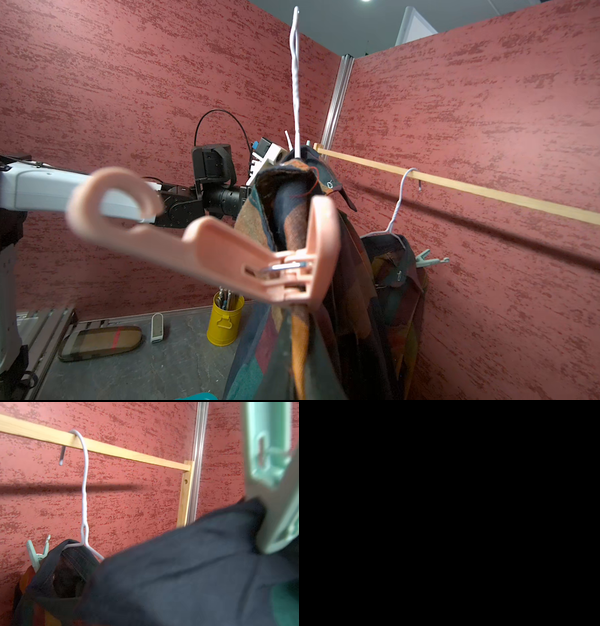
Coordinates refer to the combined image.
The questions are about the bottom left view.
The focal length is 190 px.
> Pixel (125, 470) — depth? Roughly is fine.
53 centimeters.
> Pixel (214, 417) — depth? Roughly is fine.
81 centimeters.
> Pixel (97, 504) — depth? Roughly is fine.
47 centimeters.
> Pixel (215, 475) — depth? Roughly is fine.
82 centimeters.
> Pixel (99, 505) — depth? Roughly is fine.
48 centimeters.
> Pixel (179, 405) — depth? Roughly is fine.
70 centimeters.
